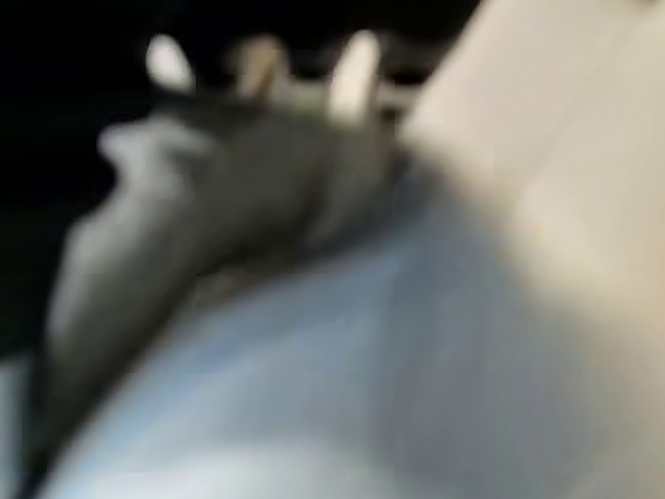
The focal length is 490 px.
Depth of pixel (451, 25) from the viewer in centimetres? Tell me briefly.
It's about 8.5 centimetres away.
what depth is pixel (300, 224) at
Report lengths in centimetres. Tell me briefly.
The camera is 10.0 centimetres from pixel (300, 224).
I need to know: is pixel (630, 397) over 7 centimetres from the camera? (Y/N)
Y
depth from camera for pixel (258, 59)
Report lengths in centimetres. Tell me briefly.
The depth is 9.1 centimetres.
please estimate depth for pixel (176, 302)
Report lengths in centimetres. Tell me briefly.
Its depth is about 9.0 centimetres.
